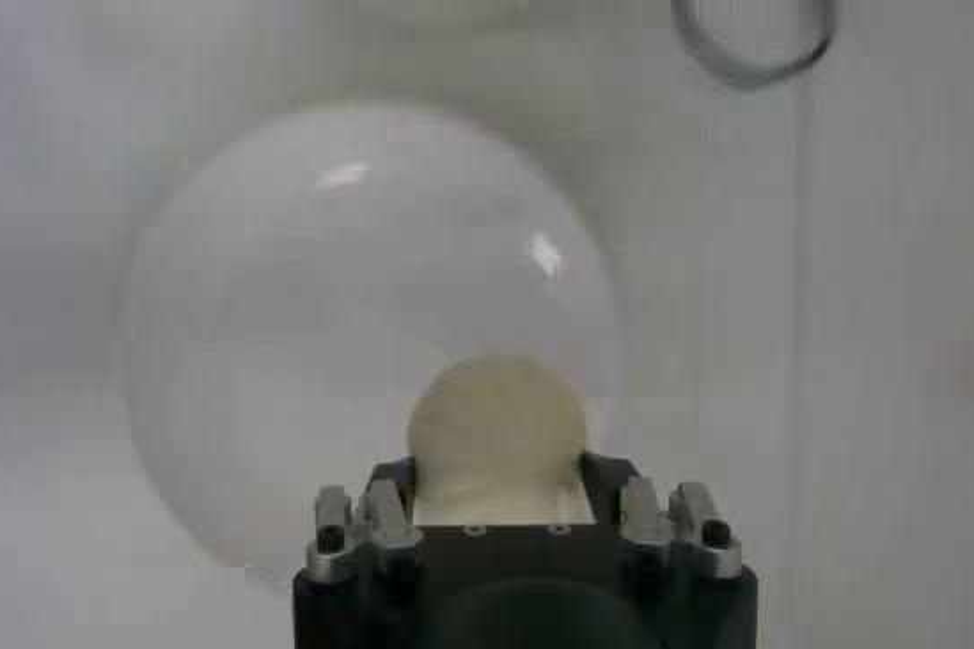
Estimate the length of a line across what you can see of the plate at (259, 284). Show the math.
True size: about 30.0 cm
Edges: (130, 414), (582, 220)
Size in pixels = sqrt((582 - 130)^2 + (414 - 220)^2) = 492 px
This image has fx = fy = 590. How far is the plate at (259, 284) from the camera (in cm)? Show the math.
Depth = focal length * true size / size in pixels = 590 * 30.0 / 492 = 36.0 cm
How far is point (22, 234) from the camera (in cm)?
32.2
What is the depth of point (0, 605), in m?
0.324
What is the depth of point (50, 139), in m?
0.324
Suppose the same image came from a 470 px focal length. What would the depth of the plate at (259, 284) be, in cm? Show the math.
Depth = focal length * true size / size in pixels = 470 * 30.0 / 492 = 28.7 cm
